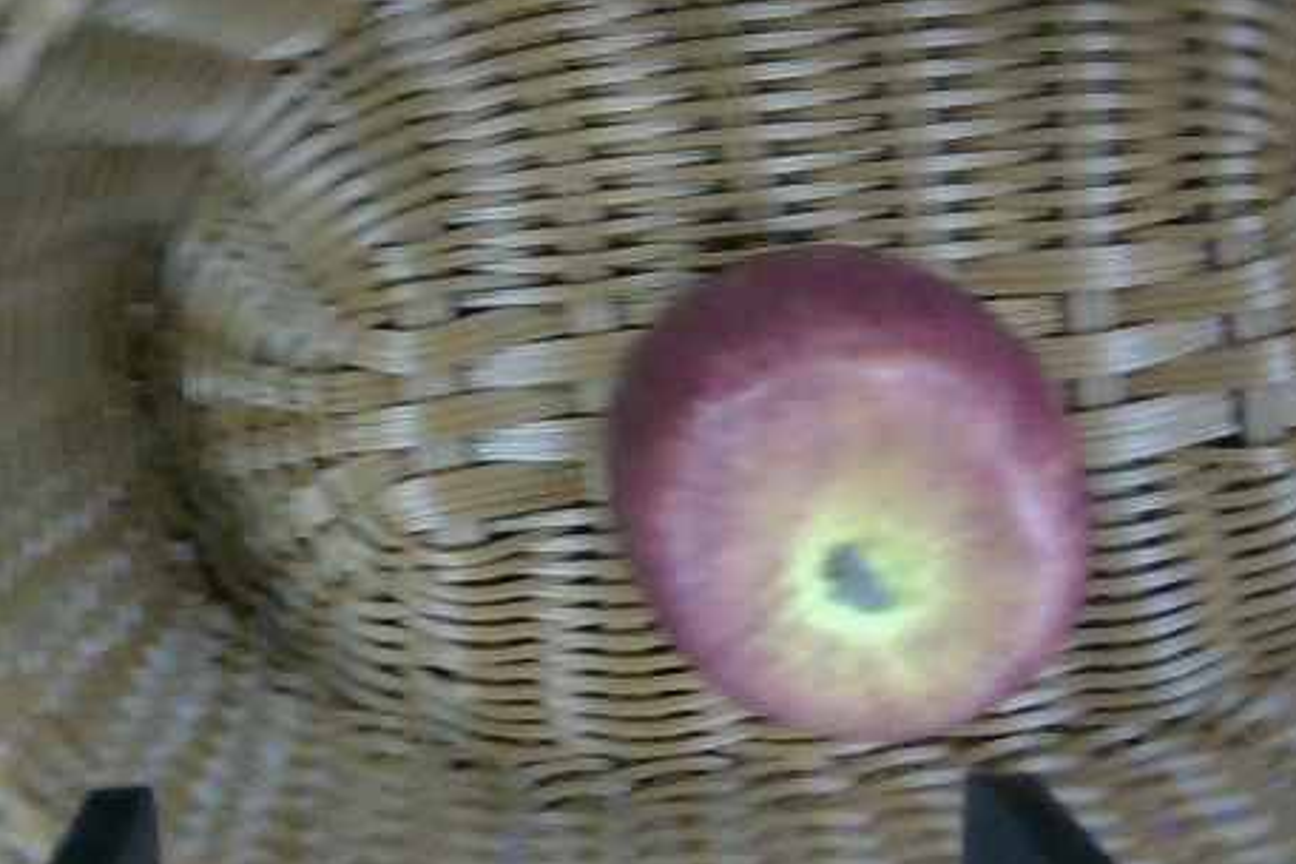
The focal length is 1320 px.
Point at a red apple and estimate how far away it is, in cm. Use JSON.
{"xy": [842, 459], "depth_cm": 19.0}
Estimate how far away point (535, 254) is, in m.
0.251
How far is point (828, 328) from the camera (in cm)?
19.4
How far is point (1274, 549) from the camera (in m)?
0.264
